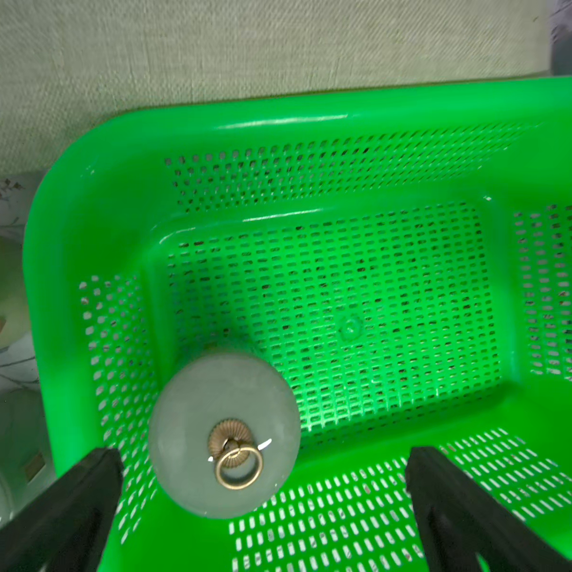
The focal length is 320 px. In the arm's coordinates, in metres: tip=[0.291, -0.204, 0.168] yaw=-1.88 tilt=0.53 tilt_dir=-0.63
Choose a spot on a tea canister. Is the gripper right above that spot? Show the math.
Tea canister: pixel (223, 430)
Where the gripper would land: (249, 393)
Error right in the picture ≈ -0.013 m
Error up in the picture ≈ -0.016 m
Picture right, in the arm's axes = (cos(yaw), sin(yaw)) = (cos(-1.88), sin(-1.88)) = (-0.304, -0.953)
Picture up, in the arm's axes = (-sin(yaw), cos(yaw)) = (0.953, -0.304)
Move = error right · picture right + error up · picture up = -0.013 · (-0.304, -0.953) + (-0.016) · (0.953, -0.304) = (-0.011, 0.017) m
Goal = tip + move = (0.291, -0.204) + (-0.011, 0.017) = (0.280, -0.187) m
Length of the move = √((-0.011)² + 0.017²) = 0.02025 m
Lined up (within 0.02 m)? 0.02025 ≥ 0.02, so no
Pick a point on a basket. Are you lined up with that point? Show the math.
Basket: pixel (382, 106)
Where the gripper would land: (249, 393)
Error right in the picture ≈ 0.072 m
Error up in the picture ≈ 0.142 m
Picture right, in the arm's axes = (cos(yaw), sin(yaw)) = (cos(-1.88), sin(-1.88)) = (-0.304, -0.953)
Picture up, in the arm's axes = (-sin(yaw), cos(yaw)) = (0.953, -0.304)
Move = error right · picture right + error up · picture up = 0.072 · (-0.304, -0.953) + 0.142 · (0.953, -0.304) = (0.113, -0.112) m
Goal = tip + move = (0.291, -0.204) + (0.113, -0.112) = (0.404, -0.316) m
Length of the move = √(0.113² + (-0.112)²) = 0.159 m
Lined up (within 0.02 m)? 0.159 ≥ 0.02, so no
